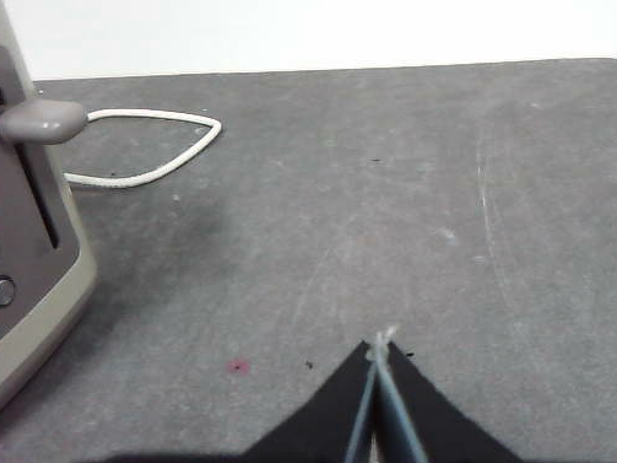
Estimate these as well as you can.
Question: How far would the fingers have to move in a straight line to touch the button seen at (1, 289)? (in centimeters) Number only.
Answer: 20

